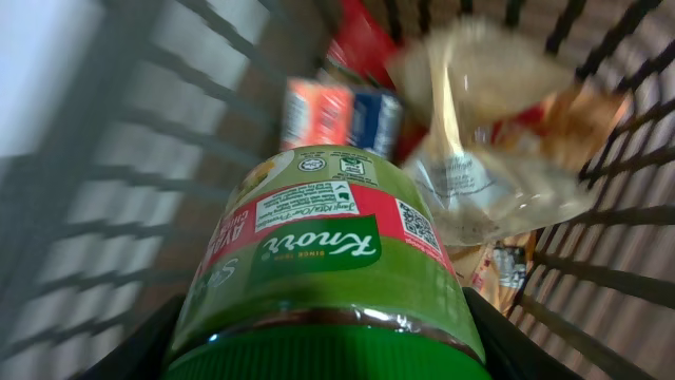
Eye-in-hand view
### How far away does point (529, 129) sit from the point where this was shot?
28 cm.

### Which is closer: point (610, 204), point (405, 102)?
Point (610, 204).

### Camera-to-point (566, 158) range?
27 cm.

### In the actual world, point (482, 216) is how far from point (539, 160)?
7 cm.

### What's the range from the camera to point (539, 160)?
24 cm.

